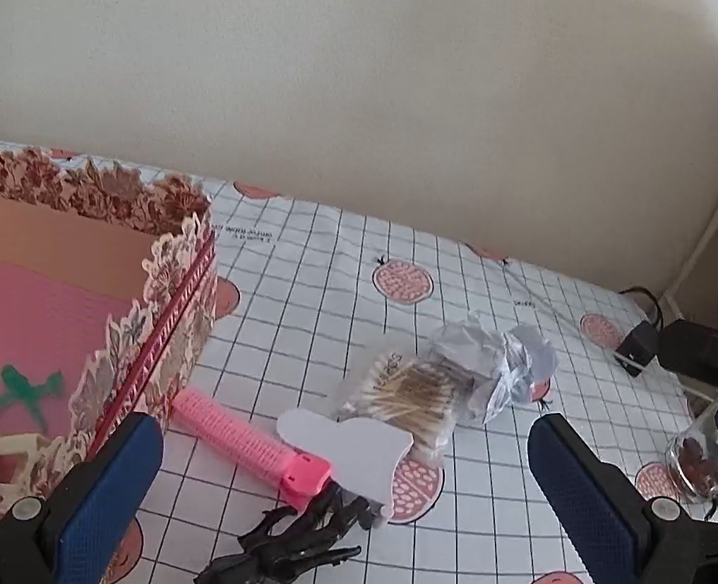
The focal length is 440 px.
Please tell me the depth of the spot at pixel (x=61, y=335) as seen from the camera.
Options: 44.7 cm | 26.9 cm

26.9 cm

Say how far the spot at pixel (x=618, y=345) is from the spot at pixel (x=244, y=335).
Options: 22.6 cm | 42.3 cm | 79.1 cm

42.3 cm

How far is the spot at pixel (x=574, y=406) from where the picture was taken?
Options: 72.9 cm | 35.8 cm | 17.5 cm | 8.6 cm

35.8 cm

At what distance from the camera does the spot at pixel (x=244, y=335) appear?
Options: 50.7 cm | 32.7 cm | 78.7 cm

32.7 cm

Note to self: check how much farther the spot at pixel (x=620, y=362) is from the camera than the spot at pixel (x=182, y=267).
Options: 10.3 cm | 20.7 cm

20.7 cm

How far back from the lens is the spot at pixel (x=618, y=345)?
Options: 9.9 cm | 45.4 cm | 21.2 cm

45.4 cm

i need the depth for the spot at pixel (x=428, y=99)
Options: 81.1 cm | 137.2 cm | 47.9 cm

47.9 cm

